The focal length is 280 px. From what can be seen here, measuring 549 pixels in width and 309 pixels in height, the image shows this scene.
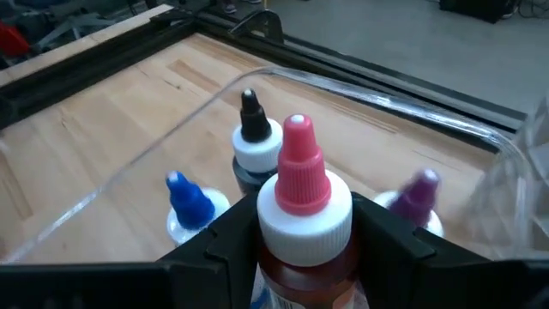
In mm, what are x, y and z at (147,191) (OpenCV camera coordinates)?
(-119, 33, 249)

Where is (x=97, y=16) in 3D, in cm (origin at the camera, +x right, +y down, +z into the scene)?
(-184.6, -141.1, 278.2)

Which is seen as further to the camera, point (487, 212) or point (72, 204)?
point (72, 204)

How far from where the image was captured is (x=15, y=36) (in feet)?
7.830

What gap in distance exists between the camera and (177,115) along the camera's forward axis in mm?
320

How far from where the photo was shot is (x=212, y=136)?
289 millimetres

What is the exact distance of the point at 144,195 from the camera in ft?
0.810

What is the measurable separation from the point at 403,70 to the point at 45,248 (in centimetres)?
197.0

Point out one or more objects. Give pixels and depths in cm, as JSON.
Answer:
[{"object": "pink-capped bottle", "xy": [295, 193], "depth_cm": 6.9}]

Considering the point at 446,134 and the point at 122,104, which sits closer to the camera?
the point at 446,134

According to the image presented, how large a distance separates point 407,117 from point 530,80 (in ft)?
6.340

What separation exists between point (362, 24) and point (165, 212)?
8.062 ft

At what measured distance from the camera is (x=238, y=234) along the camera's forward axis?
71 millimetres

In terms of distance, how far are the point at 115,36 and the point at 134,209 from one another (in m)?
0.351

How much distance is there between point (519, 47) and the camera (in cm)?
182.3

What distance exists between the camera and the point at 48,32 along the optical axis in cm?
268.6

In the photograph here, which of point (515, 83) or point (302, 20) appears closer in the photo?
point (515, 83)

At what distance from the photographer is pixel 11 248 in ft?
0.737
